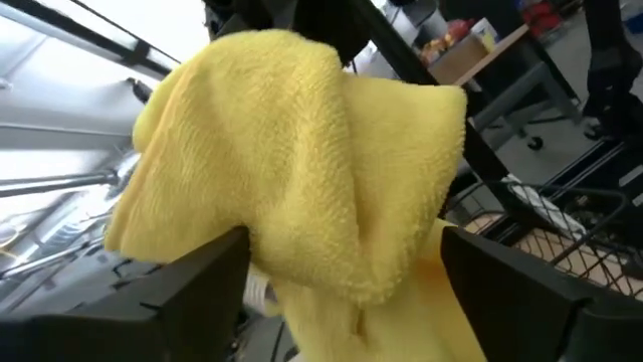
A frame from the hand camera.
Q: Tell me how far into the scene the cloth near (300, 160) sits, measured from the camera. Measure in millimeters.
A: Around 98 mm
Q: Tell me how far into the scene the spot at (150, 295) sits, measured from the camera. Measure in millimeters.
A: Around 61 mm
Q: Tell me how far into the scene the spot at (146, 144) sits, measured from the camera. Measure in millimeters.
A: Around 113 mm
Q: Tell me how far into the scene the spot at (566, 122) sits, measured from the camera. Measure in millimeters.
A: Around 2774 mm
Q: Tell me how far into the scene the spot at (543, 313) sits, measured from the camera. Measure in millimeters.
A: Around 68 mm
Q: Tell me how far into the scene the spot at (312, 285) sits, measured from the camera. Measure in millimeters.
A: Around 101 mm
